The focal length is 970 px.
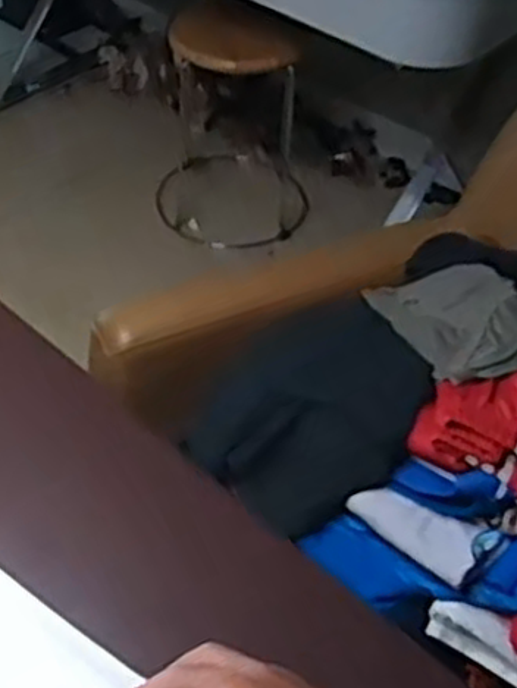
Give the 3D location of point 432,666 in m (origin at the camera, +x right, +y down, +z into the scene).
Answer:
(0.106, 0.200, 0.617)

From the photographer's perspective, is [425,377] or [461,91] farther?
[461,91]

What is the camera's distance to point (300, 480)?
3.024ft

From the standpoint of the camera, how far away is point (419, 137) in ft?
6.98

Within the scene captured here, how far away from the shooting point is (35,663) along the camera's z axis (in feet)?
1.98

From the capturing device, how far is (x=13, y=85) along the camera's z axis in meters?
2.39

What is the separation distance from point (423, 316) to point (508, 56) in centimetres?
95.4

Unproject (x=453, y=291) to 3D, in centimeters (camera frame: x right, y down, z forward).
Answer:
(19.2, -5.3, 100.0)

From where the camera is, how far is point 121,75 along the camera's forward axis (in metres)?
2.40

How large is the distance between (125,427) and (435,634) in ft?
1.14

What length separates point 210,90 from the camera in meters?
2.31

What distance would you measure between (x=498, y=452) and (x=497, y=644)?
0.17m

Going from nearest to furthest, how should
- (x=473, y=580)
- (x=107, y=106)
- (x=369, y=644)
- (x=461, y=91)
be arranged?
1. (x=369, y=644)
2. (x=473, y=580)
3. (x=461, y=91)
4. (x=107, y=106)

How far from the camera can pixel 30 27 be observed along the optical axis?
8.232ft

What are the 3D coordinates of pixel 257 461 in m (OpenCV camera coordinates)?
(-0.002, 0.112, 0.933)

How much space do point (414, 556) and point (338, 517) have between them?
80mm

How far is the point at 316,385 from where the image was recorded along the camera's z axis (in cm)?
92.7

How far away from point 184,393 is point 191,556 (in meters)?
0.32

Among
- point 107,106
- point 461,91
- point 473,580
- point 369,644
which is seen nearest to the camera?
point 369,644

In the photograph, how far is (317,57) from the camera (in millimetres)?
2116

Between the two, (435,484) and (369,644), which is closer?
(369,644)

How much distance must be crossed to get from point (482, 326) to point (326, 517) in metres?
0.23
